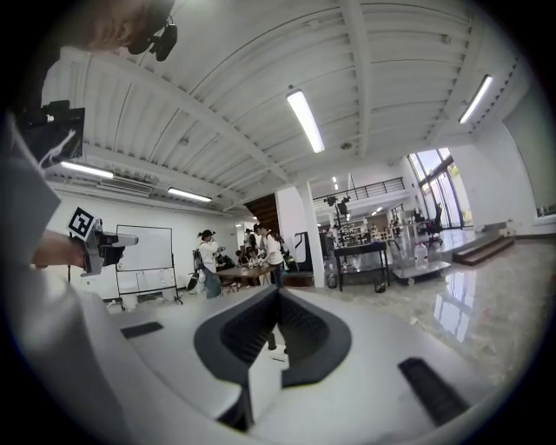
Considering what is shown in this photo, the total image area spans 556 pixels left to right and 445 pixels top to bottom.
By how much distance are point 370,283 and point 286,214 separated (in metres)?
2.850

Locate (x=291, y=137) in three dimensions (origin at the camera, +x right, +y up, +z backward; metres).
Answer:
(0.256, 1.468, -2.095)

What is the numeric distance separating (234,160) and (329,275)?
3218 millimetres

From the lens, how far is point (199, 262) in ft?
7.069

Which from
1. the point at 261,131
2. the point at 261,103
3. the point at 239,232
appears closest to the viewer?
the point at 261,103

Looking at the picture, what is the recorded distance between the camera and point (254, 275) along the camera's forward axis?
5.579ft

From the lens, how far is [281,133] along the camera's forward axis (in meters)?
1.971

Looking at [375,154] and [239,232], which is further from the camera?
[239,232]

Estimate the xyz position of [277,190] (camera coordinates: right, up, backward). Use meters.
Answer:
(0.012, 0.844, -3.712)

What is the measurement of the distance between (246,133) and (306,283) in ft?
11.093

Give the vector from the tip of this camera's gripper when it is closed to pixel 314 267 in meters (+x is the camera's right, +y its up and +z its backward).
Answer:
(0.866, -1.050, -2.765)

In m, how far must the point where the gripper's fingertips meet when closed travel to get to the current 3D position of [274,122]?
2.232

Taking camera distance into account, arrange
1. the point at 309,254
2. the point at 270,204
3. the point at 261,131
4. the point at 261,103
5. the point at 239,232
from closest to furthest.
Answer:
1. the point at 261,103
2. the point at 261,131
3. the point at 309,254
4. the point at 270,204
5. the point at 239,232

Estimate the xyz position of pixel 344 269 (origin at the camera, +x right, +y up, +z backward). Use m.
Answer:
(1.404, -1.043, -2.445)

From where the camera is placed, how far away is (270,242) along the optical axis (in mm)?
2340

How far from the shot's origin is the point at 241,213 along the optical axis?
5.309 metres

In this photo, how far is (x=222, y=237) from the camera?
4.898 meters

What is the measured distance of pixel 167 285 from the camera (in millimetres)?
2444

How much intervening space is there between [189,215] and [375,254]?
17.882 feet

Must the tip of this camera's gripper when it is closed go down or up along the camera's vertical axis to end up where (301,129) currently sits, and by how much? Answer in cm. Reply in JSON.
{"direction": "up", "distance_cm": 156.8}

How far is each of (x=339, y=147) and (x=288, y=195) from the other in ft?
7.758

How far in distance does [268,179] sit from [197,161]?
73.81 inches

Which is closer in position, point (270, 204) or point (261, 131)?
point (261, 131)

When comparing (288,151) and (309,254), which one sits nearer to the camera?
(288,151)

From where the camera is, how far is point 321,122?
5.826 ft

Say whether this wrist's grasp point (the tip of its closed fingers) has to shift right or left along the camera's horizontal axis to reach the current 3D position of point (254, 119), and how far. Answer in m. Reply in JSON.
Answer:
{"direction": "left", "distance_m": 0.331}

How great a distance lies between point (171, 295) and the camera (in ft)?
7.777
